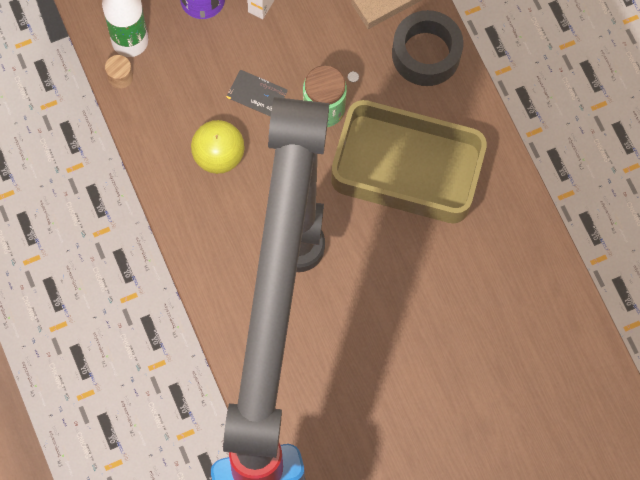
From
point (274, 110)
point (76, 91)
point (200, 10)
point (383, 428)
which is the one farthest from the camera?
point (76, 91)

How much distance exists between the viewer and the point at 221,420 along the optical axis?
3.19 m

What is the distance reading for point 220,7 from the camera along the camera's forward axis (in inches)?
103.99

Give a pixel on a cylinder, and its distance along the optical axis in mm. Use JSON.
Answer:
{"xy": [119, 71], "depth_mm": 2577}

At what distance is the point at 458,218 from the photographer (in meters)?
2.54

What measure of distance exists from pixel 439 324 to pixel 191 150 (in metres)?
0.47

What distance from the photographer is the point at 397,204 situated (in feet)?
8.33

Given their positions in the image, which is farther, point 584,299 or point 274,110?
point 584,299

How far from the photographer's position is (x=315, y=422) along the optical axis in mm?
2457

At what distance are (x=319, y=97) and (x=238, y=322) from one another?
0.37 metres

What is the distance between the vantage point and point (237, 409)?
2.04m

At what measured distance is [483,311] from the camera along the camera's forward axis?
8.247 ft

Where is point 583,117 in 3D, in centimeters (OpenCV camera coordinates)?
(55.3, -25.7, 339.6)

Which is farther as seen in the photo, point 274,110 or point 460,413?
point 460,413

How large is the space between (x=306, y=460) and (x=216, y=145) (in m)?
0.50

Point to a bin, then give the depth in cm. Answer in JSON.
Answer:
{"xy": [408, 161], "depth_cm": 258.2}

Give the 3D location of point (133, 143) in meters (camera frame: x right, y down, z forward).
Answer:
(-0.298, -0.154, 2.586)

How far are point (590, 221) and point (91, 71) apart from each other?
1.19 metres

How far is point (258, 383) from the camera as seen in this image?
79.44 inches
